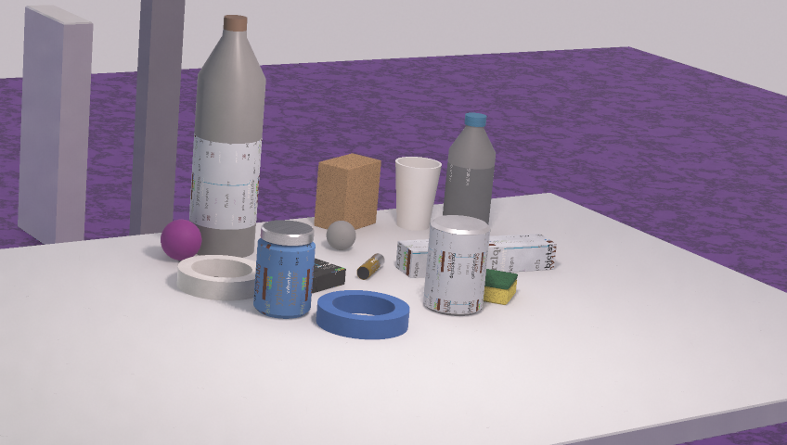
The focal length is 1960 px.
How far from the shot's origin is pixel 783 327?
2476mm

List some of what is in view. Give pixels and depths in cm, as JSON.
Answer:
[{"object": "bottle", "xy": [470, 171], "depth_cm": 270.8}, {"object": "box", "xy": [347, 191], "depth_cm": 269.2}]

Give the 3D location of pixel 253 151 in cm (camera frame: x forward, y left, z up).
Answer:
(253.0, 18.0, 9.2)

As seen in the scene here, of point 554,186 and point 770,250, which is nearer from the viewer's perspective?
point 770,250

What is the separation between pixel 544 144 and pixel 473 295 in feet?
14.832

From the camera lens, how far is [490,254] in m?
2.580

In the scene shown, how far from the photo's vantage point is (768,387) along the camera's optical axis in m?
2.261

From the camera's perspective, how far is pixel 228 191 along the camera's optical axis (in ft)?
8.288

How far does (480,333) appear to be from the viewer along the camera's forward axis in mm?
2356

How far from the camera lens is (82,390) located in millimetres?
2069

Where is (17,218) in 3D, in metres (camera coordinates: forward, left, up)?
(5.493, 1.054, 0.012)

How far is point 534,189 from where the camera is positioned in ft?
20.602

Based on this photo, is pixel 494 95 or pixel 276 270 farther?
pixel 494 95

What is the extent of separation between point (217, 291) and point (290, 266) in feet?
0.385

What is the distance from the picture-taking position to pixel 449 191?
8.960ft

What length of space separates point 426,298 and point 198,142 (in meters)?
0.368

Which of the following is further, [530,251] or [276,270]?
[530,251]

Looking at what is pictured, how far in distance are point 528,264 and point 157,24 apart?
2256 millimetres
